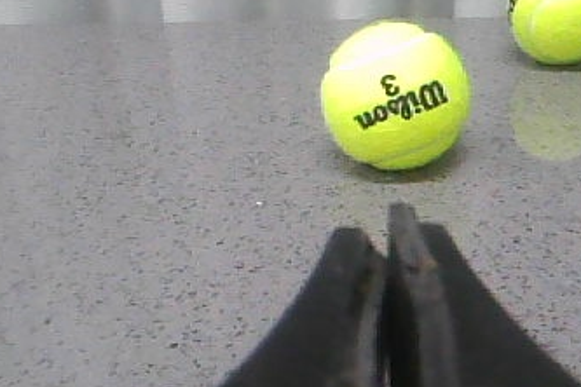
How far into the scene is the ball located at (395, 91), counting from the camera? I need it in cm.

35.8 cm

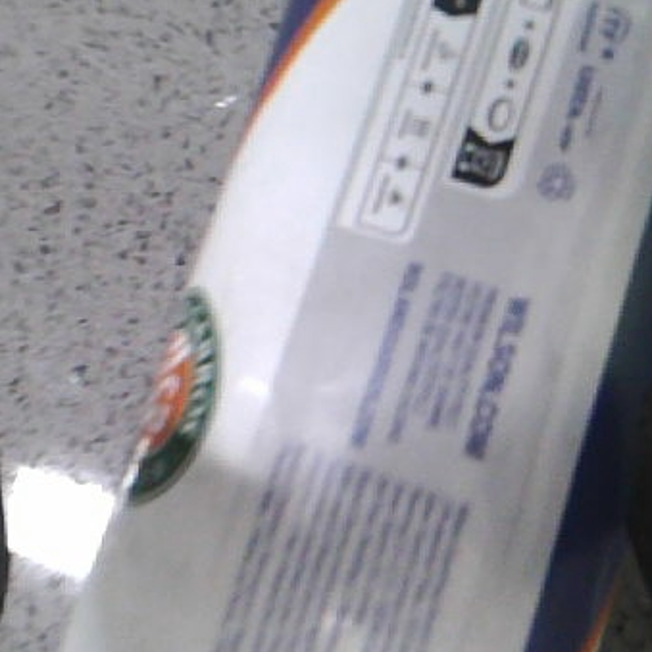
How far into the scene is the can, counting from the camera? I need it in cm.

10.0 cm

